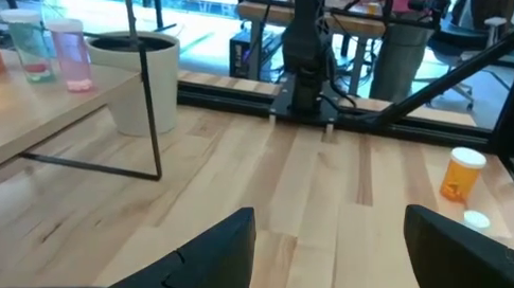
(1) With pixel rows counted downward from the top edge, which has the larger row number, the white cap at column 465, row 157 or the small pink bottle at column 65, row 28?
Solution: The white cap
(2) If the picture were flipped upside down, would the small pink bottle at column 65, row 28 be below the white cap at column 465, row 157?
Solution: Yes
(3) From the viewpoint of someone standing in front of the camera but facing away from the lens, on which side, right or left, does the white cap at column 465, row 157 sit relative to the small pink bottle at column 65, row 28?
Solution: Right
(4) To approach the small pink bottle at column 65, row 28 from the side away from the white cap at column 465, row 157, do I come in from the left or right, in the camera view?
Solution: Left
(5) A robot reported the white cap at column 465, row 157 as the more distant object compared with the small pink bottle at column 65, row 28. Was that report accurate?
Solution: Yes
